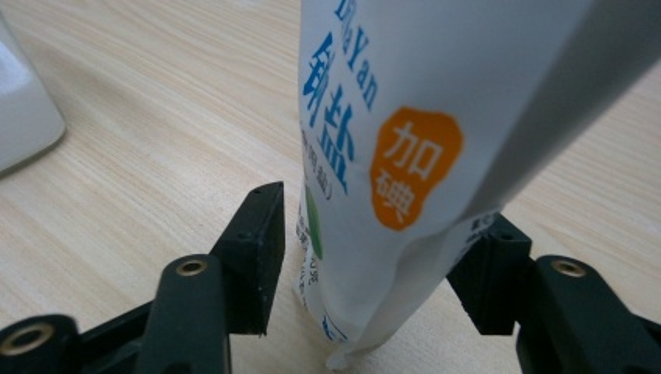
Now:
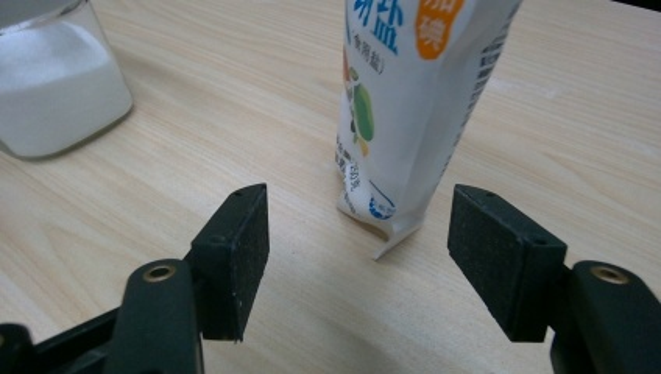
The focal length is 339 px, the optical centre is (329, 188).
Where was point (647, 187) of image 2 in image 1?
[654, 277]
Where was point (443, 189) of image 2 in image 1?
hidden
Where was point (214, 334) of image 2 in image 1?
on the gripper
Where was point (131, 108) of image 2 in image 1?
[63, 135]
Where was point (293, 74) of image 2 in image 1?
[265, 103]
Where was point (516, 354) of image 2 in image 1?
out of view
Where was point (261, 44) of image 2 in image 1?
[233, 62]
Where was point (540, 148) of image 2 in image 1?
[536, 218]
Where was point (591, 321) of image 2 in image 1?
on the gripper
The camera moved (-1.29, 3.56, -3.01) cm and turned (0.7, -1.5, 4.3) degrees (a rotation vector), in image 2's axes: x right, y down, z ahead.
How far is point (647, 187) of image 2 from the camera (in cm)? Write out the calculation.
Same point in image 1: (654, 277)
Lens distortion: small
Without the rotation = (654, 277) rotated by (-0.7, 1.5, -4.3) degrees = (679, 258)
Disparity in y = 258 - 187 = 71 px
Pixels from centre = 258 - 188 = 70 px
Depth = (focal length × move down - pixels from centre × move ahead) / disparity = (339 × 3.56 - 70 × (-3.01)) / 71 = (1206.84 - (-210.7)) / 71 = 1417.54 / 71 = 20.0 cm
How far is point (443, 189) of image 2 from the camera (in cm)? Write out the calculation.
Same point in image 1: hidden, so can't triangulate
Depth ≈ 18.8 cm
